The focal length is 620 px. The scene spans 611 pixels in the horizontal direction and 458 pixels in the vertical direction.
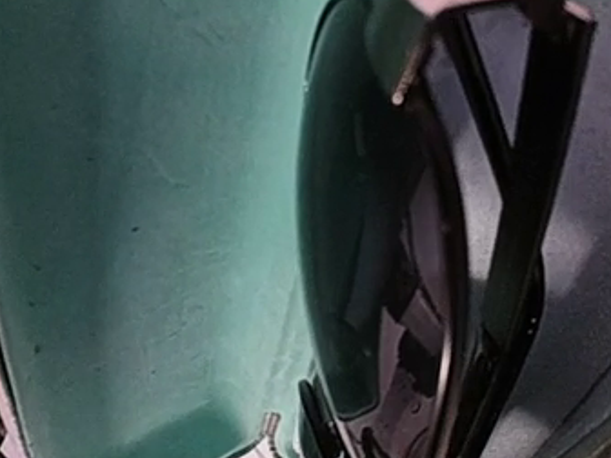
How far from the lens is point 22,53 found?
6.3 centimetres

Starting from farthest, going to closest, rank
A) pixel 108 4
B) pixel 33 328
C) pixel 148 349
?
pixel 148 349 → pixel 33 328 → pixel 108 4

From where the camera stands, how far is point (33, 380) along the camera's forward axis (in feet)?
0.31

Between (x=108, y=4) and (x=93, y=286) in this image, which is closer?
(x=108, y=4)

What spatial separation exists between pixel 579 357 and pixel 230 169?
6.2cm

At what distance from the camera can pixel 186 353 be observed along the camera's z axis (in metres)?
0.12

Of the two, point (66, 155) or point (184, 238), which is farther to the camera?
point (184, 238)

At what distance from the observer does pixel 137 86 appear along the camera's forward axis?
78 mm

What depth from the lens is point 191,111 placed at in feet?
0.28

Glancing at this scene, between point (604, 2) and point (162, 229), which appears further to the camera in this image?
point (162, 229)

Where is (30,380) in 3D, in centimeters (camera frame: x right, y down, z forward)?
(-4.6, 2.5, 9.4)

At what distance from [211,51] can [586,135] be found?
53 millimetres

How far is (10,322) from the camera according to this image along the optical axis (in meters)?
0.08

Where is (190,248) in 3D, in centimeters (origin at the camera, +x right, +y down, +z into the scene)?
(-2.0, 0.3, 10.5)

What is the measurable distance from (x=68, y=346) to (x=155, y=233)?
0.080 feet

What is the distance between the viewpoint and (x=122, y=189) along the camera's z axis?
8.7 cm

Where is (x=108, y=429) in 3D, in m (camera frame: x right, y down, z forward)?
(-0.041, 0.041, 0.119)

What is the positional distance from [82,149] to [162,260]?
29 mm

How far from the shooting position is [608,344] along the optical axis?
81 millimetres

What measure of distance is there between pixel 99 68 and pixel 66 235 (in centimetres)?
2.5

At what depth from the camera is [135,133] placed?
82 mm

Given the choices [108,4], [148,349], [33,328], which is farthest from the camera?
[148,349]

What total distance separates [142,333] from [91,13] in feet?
0.20
